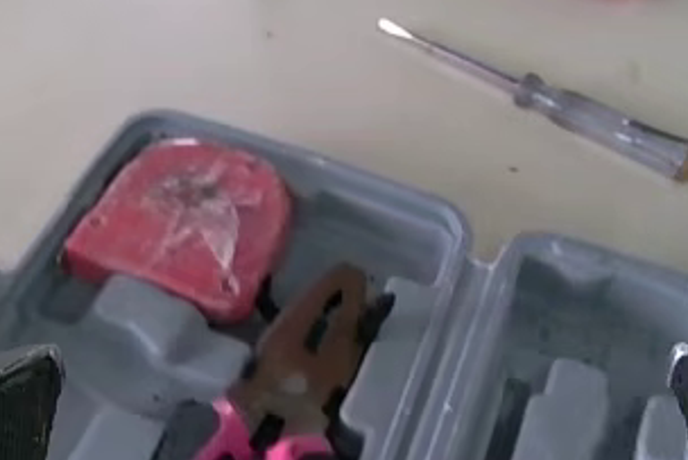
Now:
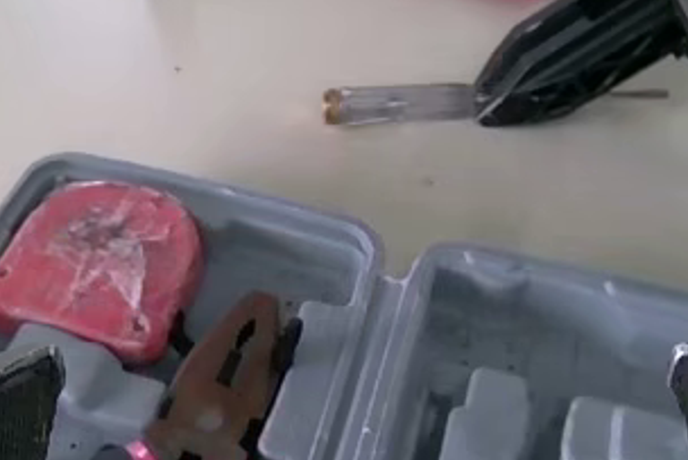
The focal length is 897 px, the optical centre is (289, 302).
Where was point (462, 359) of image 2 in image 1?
[541, 347]
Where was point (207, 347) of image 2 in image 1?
[293, 314]
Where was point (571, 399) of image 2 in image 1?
[648, 397]
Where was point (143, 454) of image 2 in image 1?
[229, 411]
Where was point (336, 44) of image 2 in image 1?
[429, 23]
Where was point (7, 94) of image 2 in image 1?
[101, 45]
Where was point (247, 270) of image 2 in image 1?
[334, 241]
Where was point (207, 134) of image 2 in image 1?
[297, 103]
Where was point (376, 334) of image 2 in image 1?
[461, 315]
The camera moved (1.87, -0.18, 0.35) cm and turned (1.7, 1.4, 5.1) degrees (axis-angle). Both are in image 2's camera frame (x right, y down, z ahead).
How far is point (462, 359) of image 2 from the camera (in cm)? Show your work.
Same point in image 1: (541, 347)
Lens distortion: small
With the camera's turn undone = (541, 347) rotated by (-1.7, -1.4, -5.1) degrees = (522, 352)
Disparity in x = 522 − 462 = 60 px
Pixels from centre = 522 − 289 = 233 px
Depth = (focal length × move right − pixels from centre × move ahead) / disparity = (897 × 1.87 − 233 × 0.35) / 60 = (1677.39 − 81.55) / 60 = 1595.84 / 60 = 26.6 cm
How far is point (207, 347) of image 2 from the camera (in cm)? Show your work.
Same point in image 1: (293, 314)
Lens distortion: small
With the camera's turn undone = (293, 314) rotated by (-1.7, -1.4, -5.1) degrees = (273, 341)
Disparity in x = 273 − 207 = 66 px
Pixels from centre = 273 − 289 = -16 px
Depth = (focal length × move right − pixels from centre × move ahead) / disparity = (897 × 1.87 − (-16) × 0.35) / 66 = (1677.39 − (-5.6)) / 66 = 1682.99 / 66 = 25.5 cm
